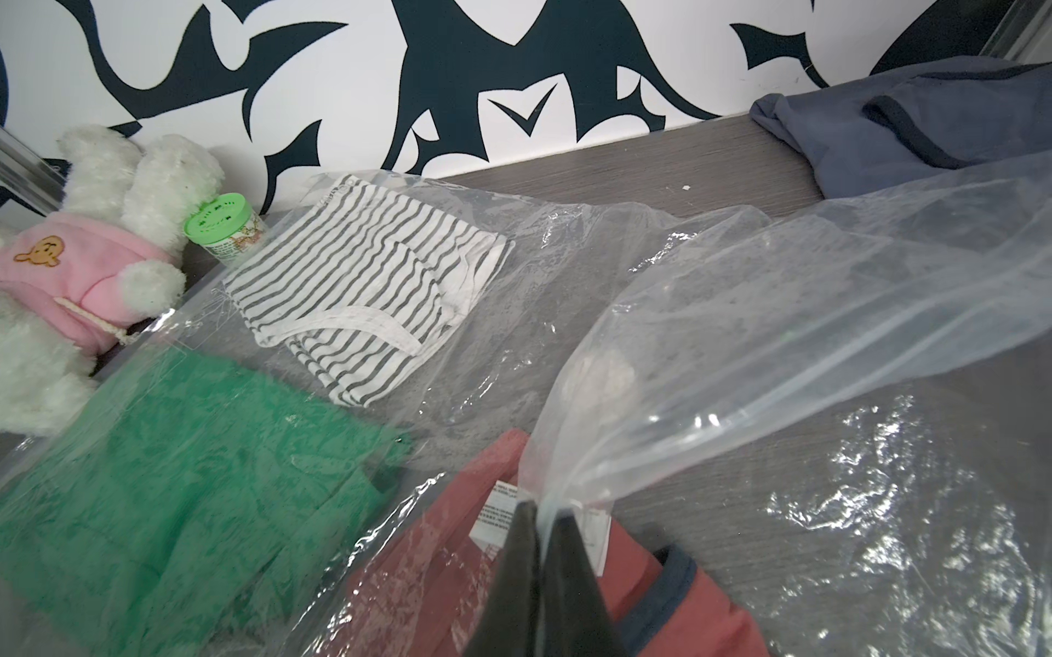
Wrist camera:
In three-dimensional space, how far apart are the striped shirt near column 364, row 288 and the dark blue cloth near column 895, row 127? 57.6 cm.
